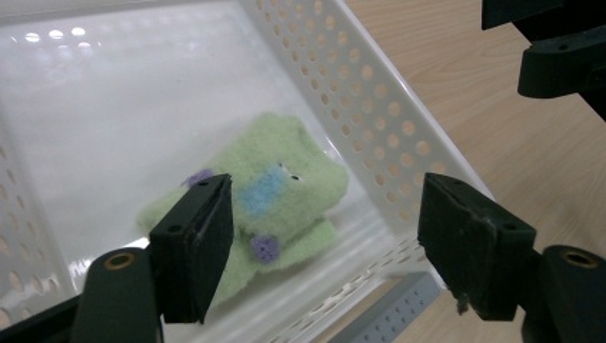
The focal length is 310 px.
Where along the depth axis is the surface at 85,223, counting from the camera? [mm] Roughly 173 millimetres from the viewpoint.
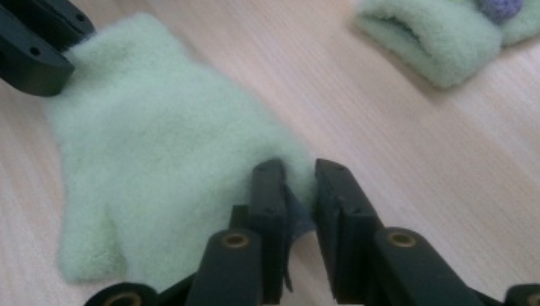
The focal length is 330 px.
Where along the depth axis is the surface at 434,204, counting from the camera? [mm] Roughly 123 millimetres from the viewpoint.
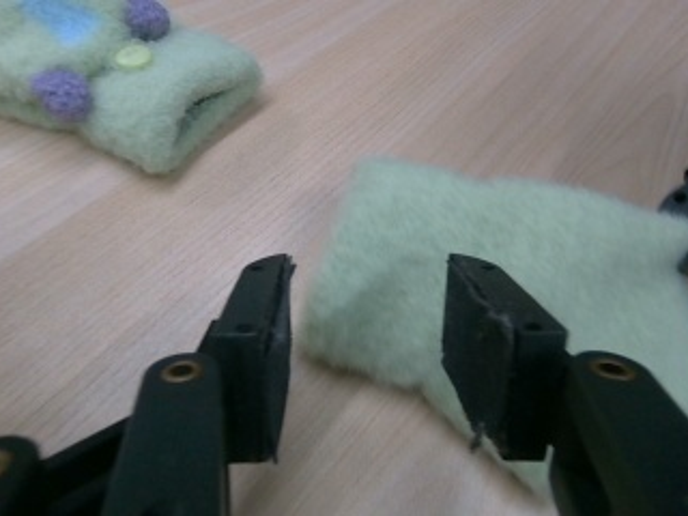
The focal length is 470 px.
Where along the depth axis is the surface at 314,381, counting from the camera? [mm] Roughly 126 millimetres from the viewpoint.
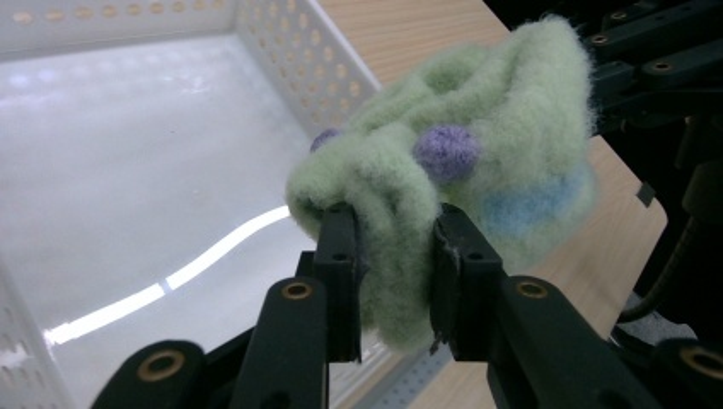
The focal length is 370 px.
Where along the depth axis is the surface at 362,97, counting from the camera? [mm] Roughly 232 millimetres from the viewpoint.
